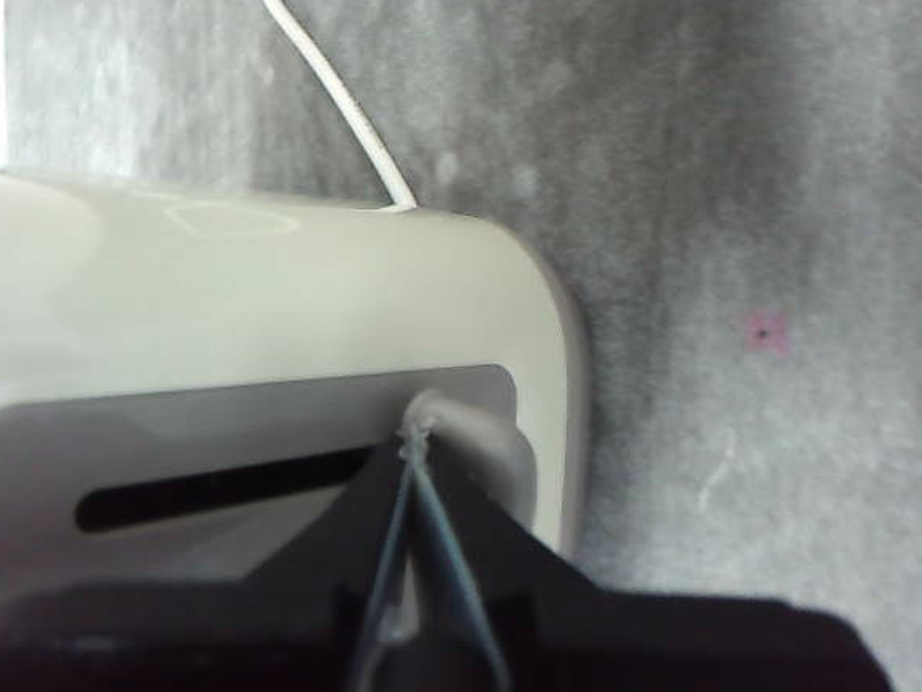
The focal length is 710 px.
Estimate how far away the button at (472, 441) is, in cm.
13.8
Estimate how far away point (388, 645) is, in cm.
10.0
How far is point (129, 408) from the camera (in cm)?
10.7
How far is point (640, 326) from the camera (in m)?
0.180
